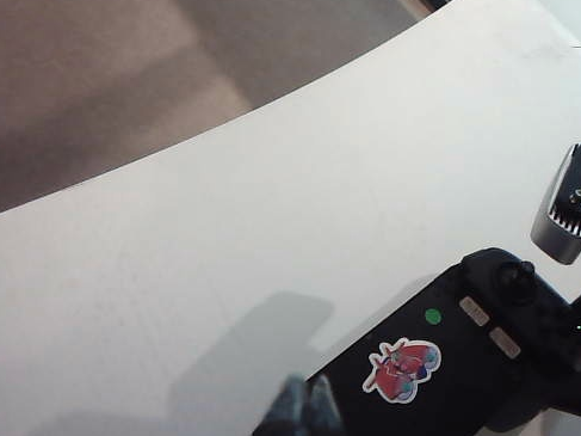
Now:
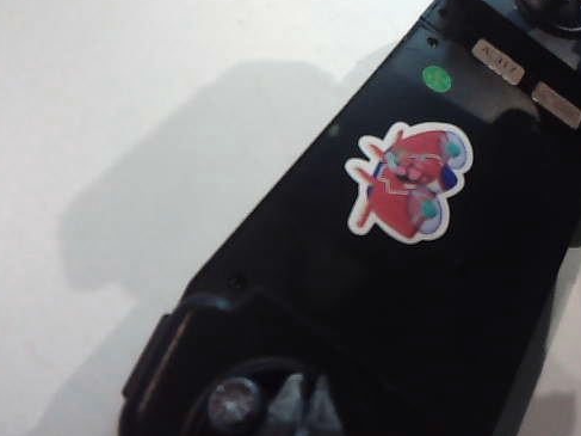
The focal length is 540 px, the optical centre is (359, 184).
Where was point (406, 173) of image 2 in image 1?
[399, 366]
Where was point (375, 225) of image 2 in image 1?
[375, 389]
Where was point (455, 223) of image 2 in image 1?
[418, 398]
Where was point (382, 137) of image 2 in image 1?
[392, 344]
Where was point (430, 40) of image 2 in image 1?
[435, 293]
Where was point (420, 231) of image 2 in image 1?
[398, 397]
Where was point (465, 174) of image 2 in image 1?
[433, 373]
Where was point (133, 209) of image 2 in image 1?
[277, 346]
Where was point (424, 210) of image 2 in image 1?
[403, 387]
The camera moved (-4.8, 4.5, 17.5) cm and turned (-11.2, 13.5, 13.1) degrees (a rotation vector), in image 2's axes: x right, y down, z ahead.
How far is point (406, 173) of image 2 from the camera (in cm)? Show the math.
Same point in image 1: (399, 366)
Lens distortion: small
Without the rotation = (399, 366) rotated by (11.2, -13.5, -13.1) degrees = (300, 256)
Disparity in x = 300 - 406 = -106 px
Pixels from centre = 300 - 359 = -59 px
Depth = (focal length · move right - pixels from centre · move ahead) / disparity = (540 · (-4.8) - (-59) · 17.5) / (-106) = (-2592 - (-1032.5)) / (-106) = -1559.5 / (-106) = 14.7 cm
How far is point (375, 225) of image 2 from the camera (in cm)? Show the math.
Same point in image 1: (375, 389)
Lens distortion: small
Without the rotation = (375, 389) rotated by (11.2, -13.5, -13.1) degrees = (282, 283)
Disparity in x = 282 - 375 = -93 px
Pixels from centre = 282 - 359 = -77 px
Depth = (focal length · move right - pixels from centre · move ahead) / disparity = (540 · (-4.8) - (-77) · 17.5) / (-93) = (-2592 - (-1347.5)) / (-93) = -1244.5 / (-93) = 13.4 cm
